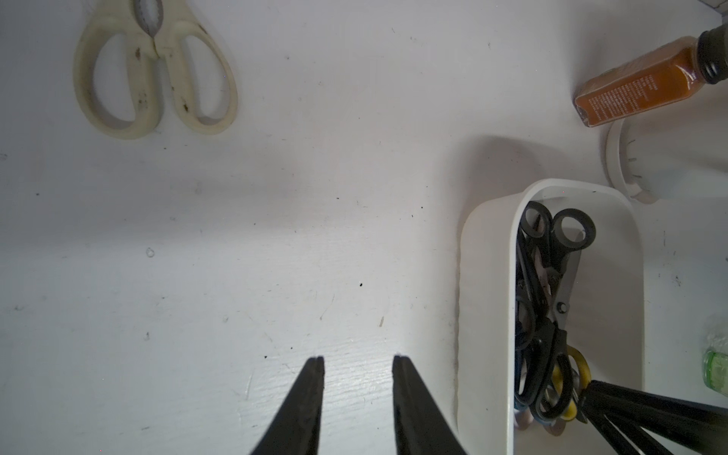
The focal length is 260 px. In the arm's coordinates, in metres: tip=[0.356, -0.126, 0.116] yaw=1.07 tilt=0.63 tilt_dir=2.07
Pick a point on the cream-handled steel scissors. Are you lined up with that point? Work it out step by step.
Cream-handled steel scissors: at (112, 19)
Where the gripper would land if it went straight down: (309, 301)
Offset right in the image ≈ -0.119 m
Offset up in the image ≈ 0.167 m
Image right, in the arm's axes = (cos(yaw), sin(yaw)) = (cos(1.07), sin(1.07)) = (0.480, 0.877)
Image up, in the arm's axes = (-sin(yaw), cos(yaw)) = (-0.877, 0.480)
Move = offset right × image right + offset up × image up = -0.119 × (0.480, 0.877) + 0.167 × (-0.877, 0.480) = (-0.204, -0.024) m
New position = tip + move = (0.356, -0.126) + (-0.204, -0.024) = (0.152, -0.150) m
Distance to move = √((-0.204)² + (-0.024)²) = 0.205 m
Lined up (within 0.02 m)? 0.205 ≥ 0.02, so no
